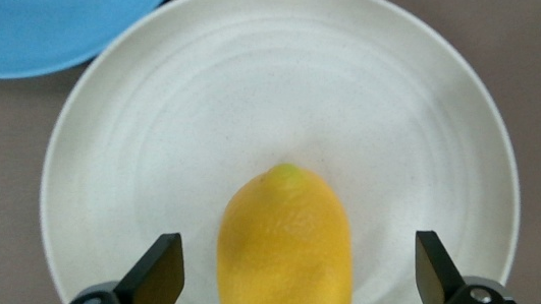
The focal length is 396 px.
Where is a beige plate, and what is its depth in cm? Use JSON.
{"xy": [303, 73], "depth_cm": 19.3}
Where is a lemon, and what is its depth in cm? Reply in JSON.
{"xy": [285, 251], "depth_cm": 15.7}
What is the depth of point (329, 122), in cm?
19.8
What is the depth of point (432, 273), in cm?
12.5
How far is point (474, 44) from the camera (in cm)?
20.6
